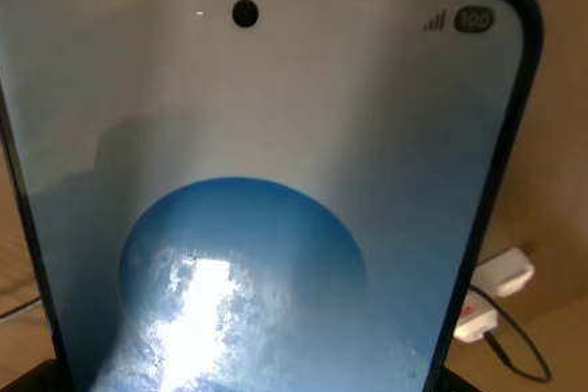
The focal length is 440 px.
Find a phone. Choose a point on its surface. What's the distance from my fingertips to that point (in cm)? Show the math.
Where the fingertips would meet: pixel (244, 388), depth: about 9.5 cm
Phone: pixel (259, 134), depth: about 6.5 cm
Ahead = object depth - fingertip depth = 6.5 - 9.5 = -3.0 cm
Right of the fingertips: about 0.2 cm
Down from the fingertips: about -4.8 cm
Distance = sqrt(ahead^2 + right^2 + down^2) = sqrt((-3.0)^2 + 0.2^2 + (-4.8)^2) = 5.7 cm
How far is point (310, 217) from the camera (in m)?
0.070
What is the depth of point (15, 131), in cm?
6.7
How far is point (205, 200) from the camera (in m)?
0.070
